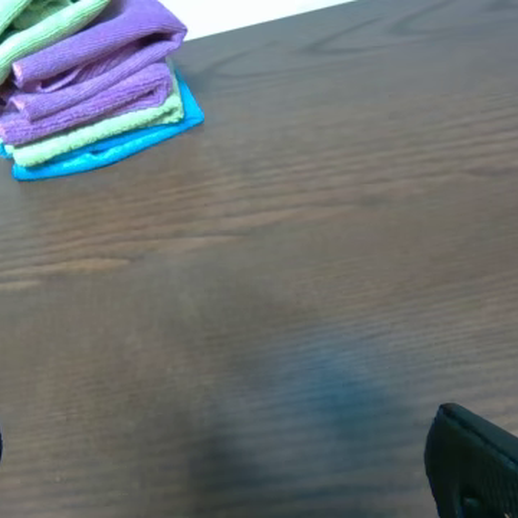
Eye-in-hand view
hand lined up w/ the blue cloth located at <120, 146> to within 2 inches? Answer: No.
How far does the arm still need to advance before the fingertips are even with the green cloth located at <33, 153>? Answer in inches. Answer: About 12.2 inches.
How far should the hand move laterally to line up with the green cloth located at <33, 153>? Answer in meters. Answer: Left by 0.142 meters.
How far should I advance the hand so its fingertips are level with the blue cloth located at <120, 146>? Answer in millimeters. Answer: About 332 millimeters.
